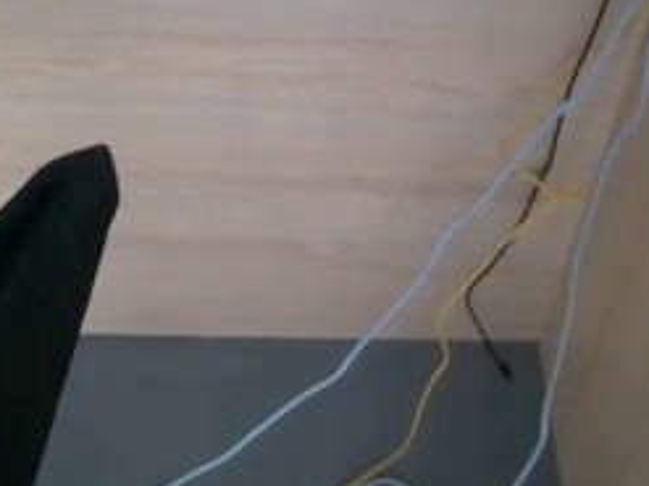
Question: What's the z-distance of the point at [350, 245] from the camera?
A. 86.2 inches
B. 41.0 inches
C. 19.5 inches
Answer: B. 41.0 inches

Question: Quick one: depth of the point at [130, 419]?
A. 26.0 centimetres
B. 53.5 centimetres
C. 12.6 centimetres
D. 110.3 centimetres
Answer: D. 110.3 centimetres

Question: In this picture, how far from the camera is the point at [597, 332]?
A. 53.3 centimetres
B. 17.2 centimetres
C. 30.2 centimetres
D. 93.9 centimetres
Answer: D. 93.9 centimetres

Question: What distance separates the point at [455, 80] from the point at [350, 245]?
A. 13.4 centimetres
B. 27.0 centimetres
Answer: B. 27.0 centimetres

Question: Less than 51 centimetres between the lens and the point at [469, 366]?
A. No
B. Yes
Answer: A. No

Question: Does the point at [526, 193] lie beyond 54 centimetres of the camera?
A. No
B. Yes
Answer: B. Yes

